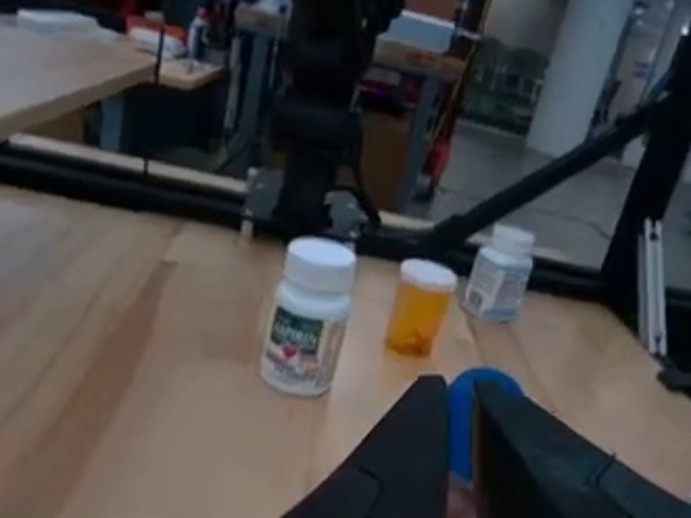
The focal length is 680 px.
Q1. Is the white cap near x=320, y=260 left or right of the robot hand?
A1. Left.

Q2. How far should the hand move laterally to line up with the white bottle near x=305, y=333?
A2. Left by 0.074 m.

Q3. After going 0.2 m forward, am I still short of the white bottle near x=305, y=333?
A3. Yes.

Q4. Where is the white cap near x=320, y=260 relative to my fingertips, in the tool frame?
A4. Left by 0.063 m / down by 0.067 m / forward by 0.301 m.

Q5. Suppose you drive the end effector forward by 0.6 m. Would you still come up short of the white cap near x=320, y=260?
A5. No.

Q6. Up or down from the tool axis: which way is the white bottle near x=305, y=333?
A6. Down.

